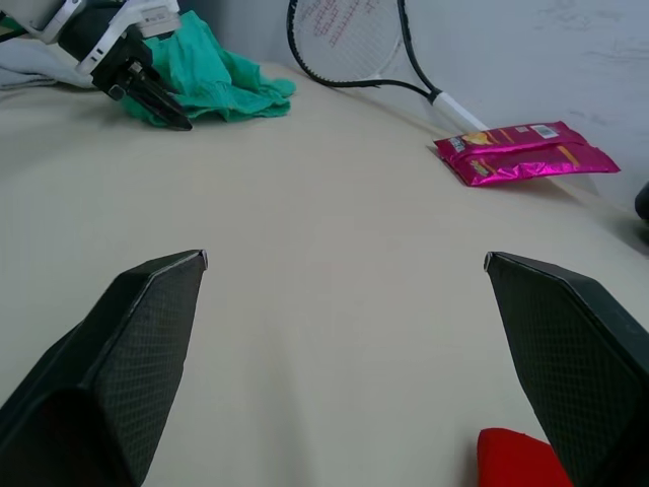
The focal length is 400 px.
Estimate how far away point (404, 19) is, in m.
0.72
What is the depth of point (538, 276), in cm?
7.7
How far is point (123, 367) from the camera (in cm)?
6.0
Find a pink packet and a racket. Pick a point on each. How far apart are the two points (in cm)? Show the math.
Pink packet: pixel (539, 149), depth ~ 56.9 cm
Racket: pixel (346, 43), depth ~ 80.0 cm
Difference across the image ~ 37.9 cm
Depth difference = 80.0 - 56.9 = 23.1 cm
Distance = sqrt(difference across the image**2 + depth difference**2) = sqrt(37.9**2 + 23.1**2) = 44.4 cm
